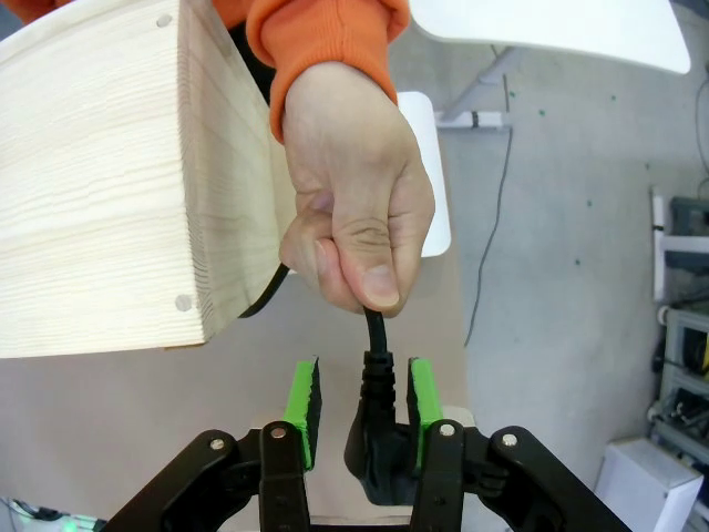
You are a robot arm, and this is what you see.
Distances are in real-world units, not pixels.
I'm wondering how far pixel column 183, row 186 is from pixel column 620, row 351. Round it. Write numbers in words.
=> One hundred ninety-one centimetres.
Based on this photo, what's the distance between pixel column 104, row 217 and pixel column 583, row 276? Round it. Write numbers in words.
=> One hundred sixty-nine centimetres.
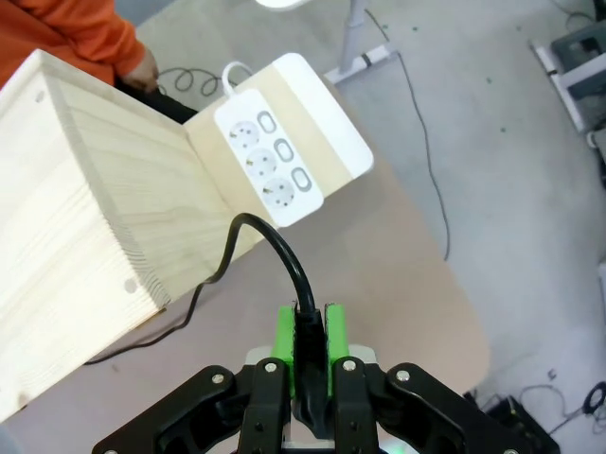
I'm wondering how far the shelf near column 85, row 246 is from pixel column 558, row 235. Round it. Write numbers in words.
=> One hundred eighty-three centimetres.
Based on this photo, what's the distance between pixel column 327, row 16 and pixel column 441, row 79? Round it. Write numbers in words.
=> Sixty centimetres.
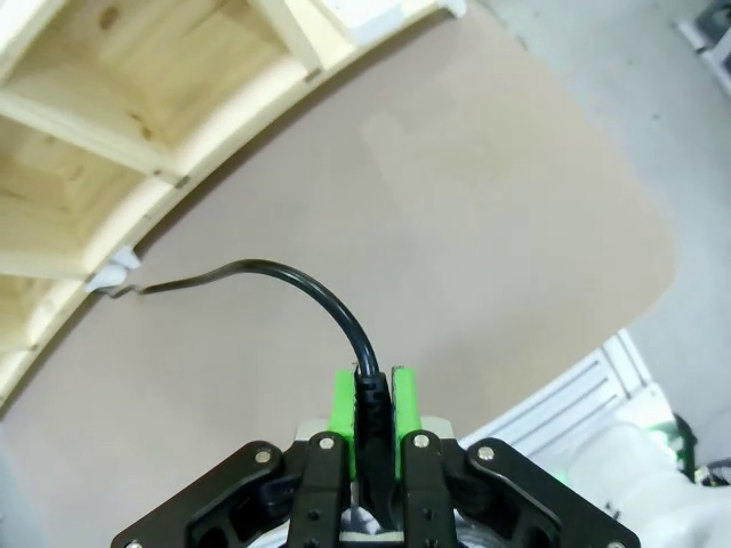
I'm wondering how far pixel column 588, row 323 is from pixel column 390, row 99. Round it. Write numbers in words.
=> Thirty-three centimetres.
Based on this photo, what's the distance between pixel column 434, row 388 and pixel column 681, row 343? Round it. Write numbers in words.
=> One hundred twenty-four centimetres.
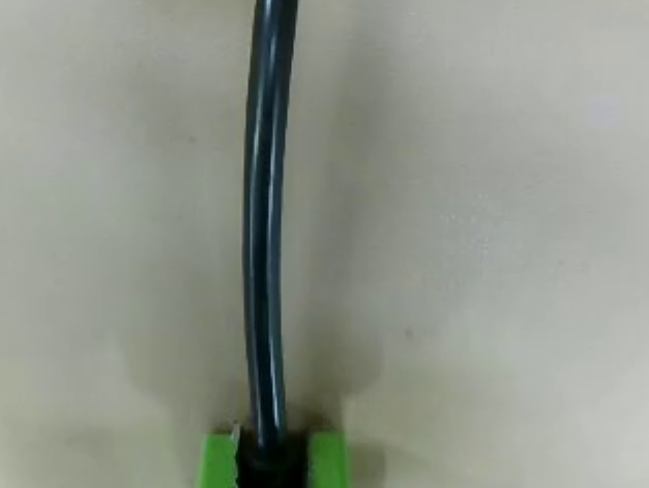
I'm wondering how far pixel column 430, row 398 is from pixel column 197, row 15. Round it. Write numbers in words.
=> Nine centimetres.
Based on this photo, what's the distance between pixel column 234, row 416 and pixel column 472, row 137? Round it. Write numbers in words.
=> Seven centimetres.
